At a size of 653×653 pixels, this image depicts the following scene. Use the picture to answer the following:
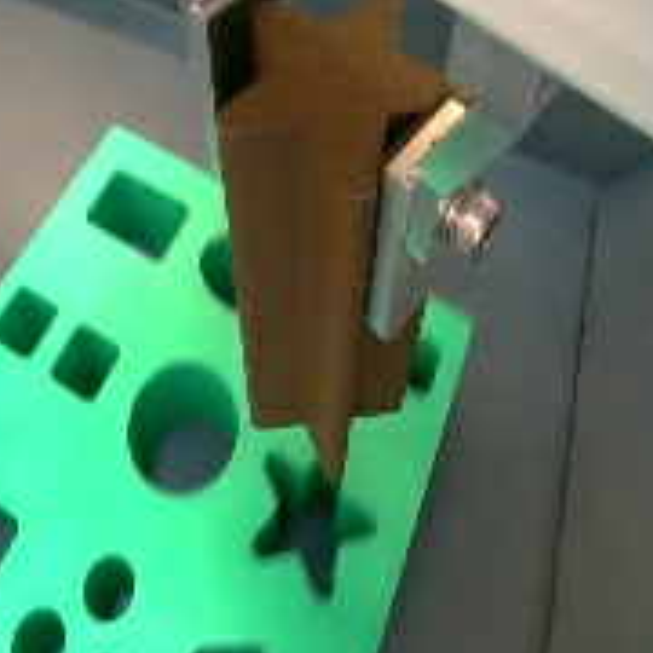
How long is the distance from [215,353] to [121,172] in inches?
4.39

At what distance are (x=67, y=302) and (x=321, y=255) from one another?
204 mm

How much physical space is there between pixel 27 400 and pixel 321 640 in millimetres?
160

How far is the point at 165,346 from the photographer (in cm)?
27.9

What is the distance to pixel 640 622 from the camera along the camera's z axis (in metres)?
0.259

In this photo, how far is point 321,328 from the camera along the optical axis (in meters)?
0.145

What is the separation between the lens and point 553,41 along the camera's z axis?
0.233 ft

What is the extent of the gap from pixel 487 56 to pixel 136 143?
0.281m

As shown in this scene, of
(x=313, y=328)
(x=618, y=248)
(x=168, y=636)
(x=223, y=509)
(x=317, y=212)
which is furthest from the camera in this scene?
(x=618, y=248)

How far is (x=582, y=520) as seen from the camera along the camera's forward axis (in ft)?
0.992

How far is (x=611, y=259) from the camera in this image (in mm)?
378

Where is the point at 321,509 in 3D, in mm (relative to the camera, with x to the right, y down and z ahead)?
(-3, 73, 300)

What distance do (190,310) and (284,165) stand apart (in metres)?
0.182

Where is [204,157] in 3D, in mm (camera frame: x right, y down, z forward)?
(-89, -92, 408)

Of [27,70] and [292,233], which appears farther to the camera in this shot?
[27,70]

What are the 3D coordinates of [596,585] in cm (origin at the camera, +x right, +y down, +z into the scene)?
(13.0, 9.4, 28.0)

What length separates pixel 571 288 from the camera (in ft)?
1.262

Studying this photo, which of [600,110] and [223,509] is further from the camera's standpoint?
[600,110]

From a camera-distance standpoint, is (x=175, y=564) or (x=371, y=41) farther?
(x=175, y=564)

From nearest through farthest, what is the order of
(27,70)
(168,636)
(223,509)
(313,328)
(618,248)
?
(313,328) < (168,636) < (223,509) < (618,248) < (27,70)

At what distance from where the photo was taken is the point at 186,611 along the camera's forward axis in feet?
0.752

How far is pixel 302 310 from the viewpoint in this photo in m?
0.151

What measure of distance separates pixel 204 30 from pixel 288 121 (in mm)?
31
